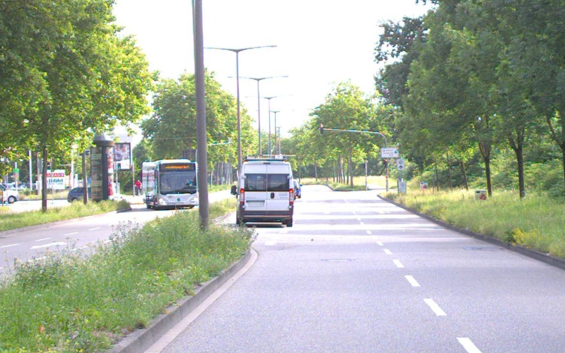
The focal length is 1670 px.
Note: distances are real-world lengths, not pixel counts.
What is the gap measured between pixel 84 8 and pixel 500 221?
730 inches

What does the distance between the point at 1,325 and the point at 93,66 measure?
58252mm

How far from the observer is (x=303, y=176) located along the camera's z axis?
207ft

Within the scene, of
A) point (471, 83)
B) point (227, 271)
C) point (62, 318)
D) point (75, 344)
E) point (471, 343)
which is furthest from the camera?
point (471, 83)

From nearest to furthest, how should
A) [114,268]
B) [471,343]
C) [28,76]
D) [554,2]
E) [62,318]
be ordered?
[62,318]
[471,343]
[114,268]
[554,2]
[28,76]

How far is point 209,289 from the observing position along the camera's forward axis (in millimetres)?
21622

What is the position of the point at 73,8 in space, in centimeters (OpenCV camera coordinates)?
(-742, -593, 5977)

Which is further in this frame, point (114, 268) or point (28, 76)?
point (28, 76)

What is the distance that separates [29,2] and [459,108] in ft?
85.9

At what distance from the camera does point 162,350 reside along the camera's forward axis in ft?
50.4

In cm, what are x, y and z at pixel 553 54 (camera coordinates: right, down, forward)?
(738, -329, 4524)

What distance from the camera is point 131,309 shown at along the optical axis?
16.3m

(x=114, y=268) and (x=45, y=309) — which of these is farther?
(x=114, y=268)

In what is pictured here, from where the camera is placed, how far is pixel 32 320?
14.9 metres

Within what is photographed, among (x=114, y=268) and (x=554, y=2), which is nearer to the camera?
(x=114, y=268)

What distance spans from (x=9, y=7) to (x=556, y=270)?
32.8 m

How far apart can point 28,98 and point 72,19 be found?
14.5 meters

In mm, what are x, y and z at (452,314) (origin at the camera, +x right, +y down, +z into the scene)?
(2002, 1613, 19523)

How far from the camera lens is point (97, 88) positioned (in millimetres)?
75006

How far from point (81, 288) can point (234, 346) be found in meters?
2.18

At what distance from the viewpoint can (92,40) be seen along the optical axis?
71.2 metres

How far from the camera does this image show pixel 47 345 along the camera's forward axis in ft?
42.6

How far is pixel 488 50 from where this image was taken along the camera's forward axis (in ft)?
199
